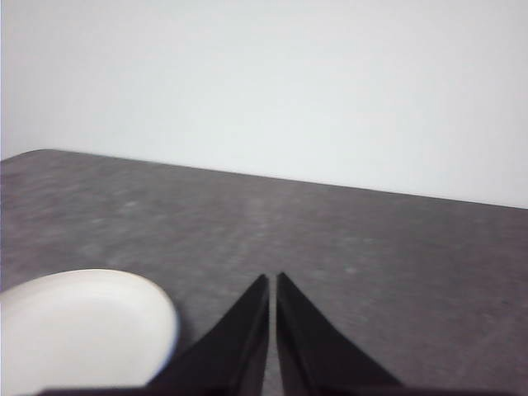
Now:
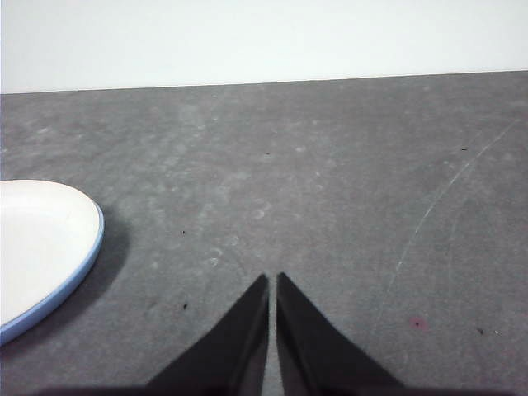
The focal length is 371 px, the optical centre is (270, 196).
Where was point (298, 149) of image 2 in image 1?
[349, 270]
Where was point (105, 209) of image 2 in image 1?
[176, 304]
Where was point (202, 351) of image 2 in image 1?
on the gripper
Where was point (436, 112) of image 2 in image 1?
[486, 252]
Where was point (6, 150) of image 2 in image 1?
[98, 221]
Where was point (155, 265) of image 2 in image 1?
hidden
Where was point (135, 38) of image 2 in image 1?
[220, 131]
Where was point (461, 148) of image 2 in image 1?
[505, 303]
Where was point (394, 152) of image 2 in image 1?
[440, 293]
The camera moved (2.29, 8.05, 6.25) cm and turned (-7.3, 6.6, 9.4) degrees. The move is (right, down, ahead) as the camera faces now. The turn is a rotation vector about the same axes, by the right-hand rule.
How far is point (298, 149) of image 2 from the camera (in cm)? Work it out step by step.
In image 1: (349, 270)
Lens distortion: small
Corrected for the turn = (349, 270) rotated by (7.3, -6.6, -9.4) degrees = (311, 211)
Disparity in y = 211 - 149 = 62 px
Pixels from centre = 211 - 196 = 15 px
Depth = (focal length · move down - pixels from centre · move ahead) / disparity = (371 · 8.05 - 15 · 6.25) / 62 = (2986.55 - 93.75) / 62 = 2892.8 / 62 = 46.7 cm
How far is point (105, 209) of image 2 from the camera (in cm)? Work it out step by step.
In image 1: (176, 304)
Lens distortion: small
Corrected for the turn = (176, 304) rotated by (7.3, -6.6, -9.4) degrees = (148, 274)
Disparity in y = 274 - 209 = 65 px
Pixels from centre = 274 - 196 = 78 px
Depth = (focal length · move down - pixels from centre · move ahead) / disparity = (371 · 8.05 - 78 · 6.25) / 65 = (2986.55 - 487.5) / 65 = 2499.05 / 65 = 38.4 cm
